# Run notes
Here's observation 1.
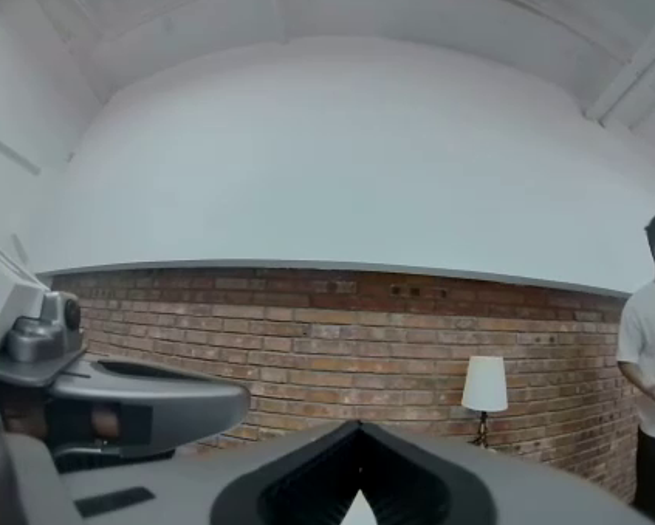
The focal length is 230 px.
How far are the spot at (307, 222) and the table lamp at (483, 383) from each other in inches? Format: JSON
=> {"result_in": 31.3}
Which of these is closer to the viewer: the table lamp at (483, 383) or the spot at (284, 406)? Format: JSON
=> {"result": "table lamp at (483, 383)"}
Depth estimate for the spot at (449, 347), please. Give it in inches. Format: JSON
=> {"result_in": 29.7}
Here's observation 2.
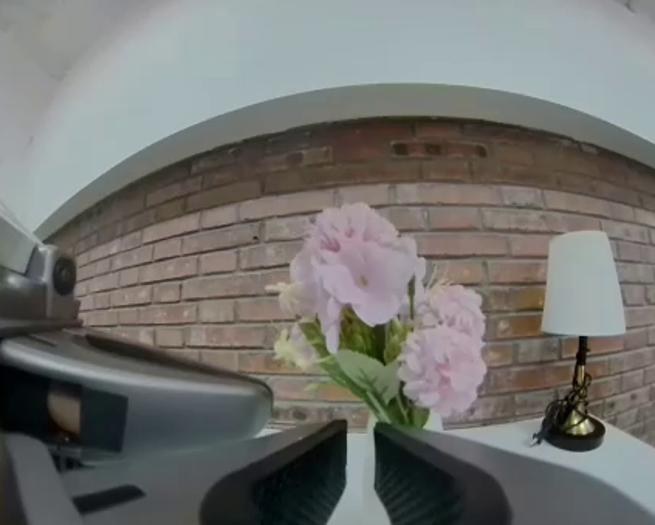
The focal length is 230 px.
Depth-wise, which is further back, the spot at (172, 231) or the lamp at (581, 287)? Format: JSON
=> {"result": "spot at (172, 231)"}
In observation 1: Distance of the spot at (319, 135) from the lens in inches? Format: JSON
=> {"result_in": 37.6}
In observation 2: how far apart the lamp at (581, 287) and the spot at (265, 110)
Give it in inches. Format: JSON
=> {"result_in": 26.0}
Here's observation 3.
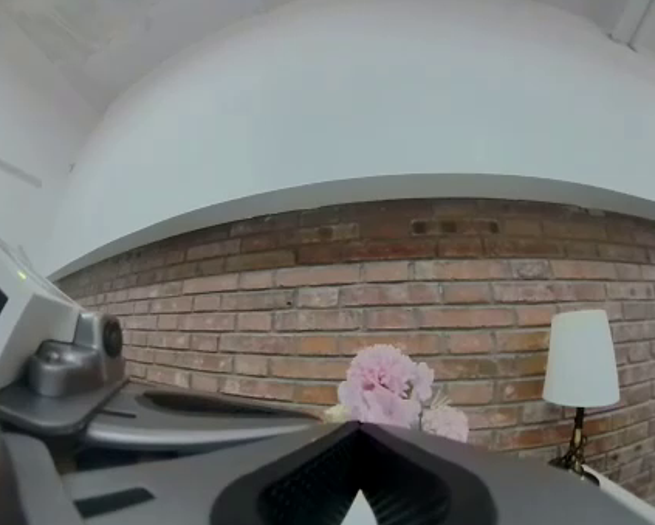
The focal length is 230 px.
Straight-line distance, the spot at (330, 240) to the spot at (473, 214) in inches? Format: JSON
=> {"result_in": 14.7}
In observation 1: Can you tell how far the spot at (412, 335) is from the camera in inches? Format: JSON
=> {"result_in": 31.1}
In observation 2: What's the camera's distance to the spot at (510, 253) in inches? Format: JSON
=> {"result_in": 16.1}
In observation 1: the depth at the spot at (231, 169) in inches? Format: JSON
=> {"result_in": 36.8}
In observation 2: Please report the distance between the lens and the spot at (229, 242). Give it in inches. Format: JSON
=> {"result_in": 21.9}
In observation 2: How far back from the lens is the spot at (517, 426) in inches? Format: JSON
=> {"result_in": 12.0}
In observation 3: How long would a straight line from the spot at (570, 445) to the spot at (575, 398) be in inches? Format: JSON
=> {"result_in": 9.7}
